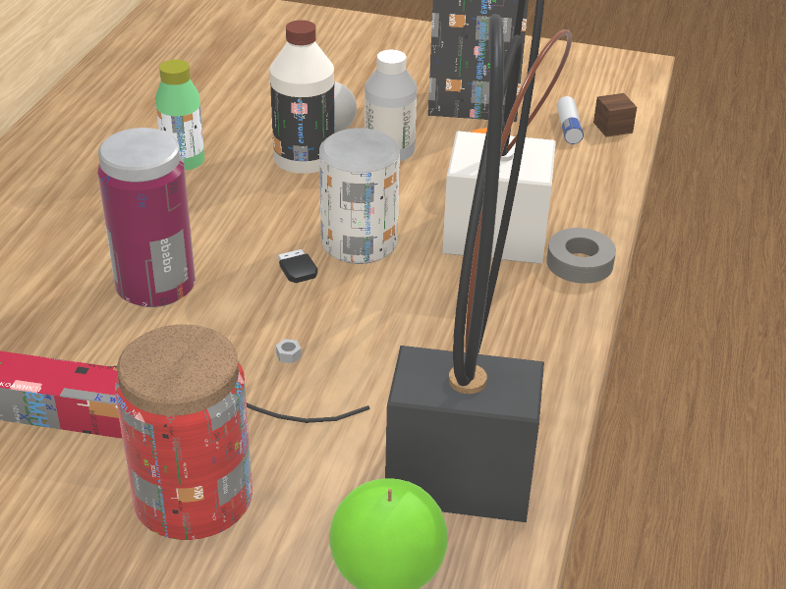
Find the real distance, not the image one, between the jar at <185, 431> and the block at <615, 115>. 71.0 cm
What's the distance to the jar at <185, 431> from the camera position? 82.6 cm
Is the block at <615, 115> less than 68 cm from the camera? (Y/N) N
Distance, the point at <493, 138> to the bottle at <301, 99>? 51.9 cm
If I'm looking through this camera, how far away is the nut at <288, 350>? 106.8 cm
